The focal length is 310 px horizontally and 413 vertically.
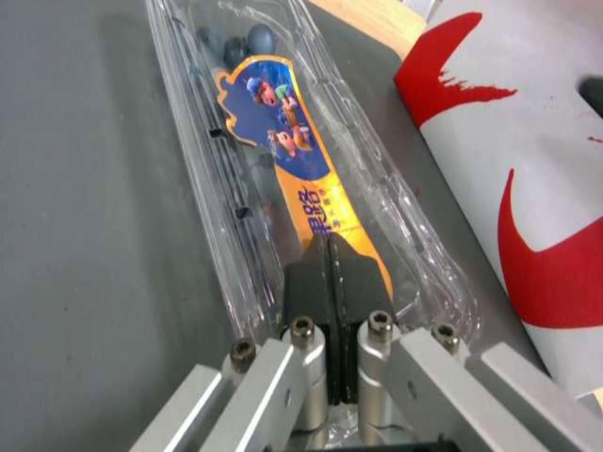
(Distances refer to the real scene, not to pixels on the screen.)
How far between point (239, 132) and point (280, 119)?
0.023 metres

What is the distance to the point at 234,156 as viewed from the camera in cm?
16.7

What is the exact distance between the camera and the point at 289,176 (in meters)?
0.154

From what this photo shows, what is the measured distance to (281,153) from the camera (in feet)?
0.525

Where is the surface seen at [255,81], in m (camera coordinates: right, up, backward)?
(-0.026, 0.066, -0.178)

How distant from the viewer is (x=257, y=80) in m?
0.178

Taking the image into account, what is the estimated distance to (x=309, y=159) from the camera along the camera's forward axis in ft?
0.525

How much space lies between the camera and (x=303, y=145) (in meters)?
0.163

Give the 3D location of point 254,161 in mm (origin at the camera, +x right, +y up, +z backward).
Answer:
(-25, 28, -165)

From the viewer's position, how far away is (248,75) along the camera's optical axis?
17.9 cm

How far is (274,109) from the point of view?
172mm

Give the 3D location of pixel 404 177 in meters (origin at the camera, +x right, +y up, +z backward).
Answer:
(0.089, 0.034, -0.260)

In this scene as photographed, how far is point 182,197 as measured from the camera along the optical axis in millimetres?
148
